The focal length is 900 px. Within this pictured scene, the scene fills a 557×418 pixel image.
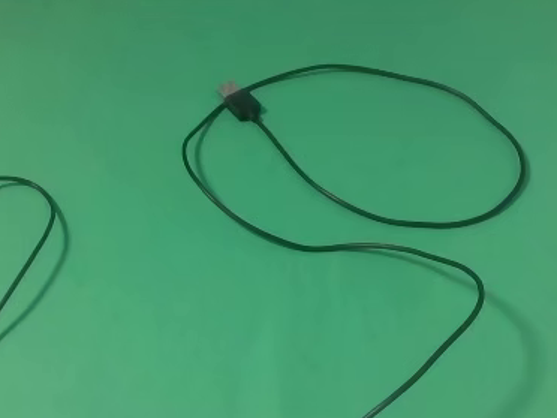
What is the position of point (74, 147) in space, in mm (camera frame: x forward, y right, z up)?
(517, -118, 36)

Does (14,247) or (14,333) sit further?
(14,247)

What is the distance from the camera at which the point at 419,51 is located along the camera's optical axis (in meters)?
0.548

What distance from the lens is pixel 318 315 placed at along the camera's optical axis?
0.425m

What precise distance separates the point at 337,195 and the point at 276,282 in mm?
64

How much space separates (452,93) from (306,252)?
0.141m

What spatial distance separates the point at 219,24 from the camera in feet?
1.916

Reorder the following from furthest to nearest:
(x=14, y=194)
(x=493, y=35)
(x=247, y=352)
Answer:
(x=493, y=35) > (x=14, y=194) > (x=247, y=352)

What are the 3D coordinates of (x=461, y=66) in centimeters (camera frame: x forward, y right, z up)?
(53.7, 10.7, 8.3)

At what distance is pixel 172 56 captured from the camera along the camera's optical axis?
0.567m

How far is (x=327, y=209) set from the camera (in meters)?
0.469

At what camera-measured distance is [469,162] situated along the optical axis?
48.4cm

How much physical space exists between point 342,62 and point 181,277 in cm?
18.2

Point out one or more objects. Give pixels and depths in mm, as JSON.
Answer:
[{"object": "USB plug", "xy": [235, 98], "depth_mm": 520}]

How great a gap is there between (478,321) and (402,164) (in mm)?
106

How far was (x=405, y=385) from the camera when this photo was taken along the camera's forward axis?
0.395 meters

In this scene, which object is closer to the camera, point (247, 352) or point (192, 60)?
point (247, 352)

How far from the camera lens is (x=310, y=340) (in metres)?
0.415
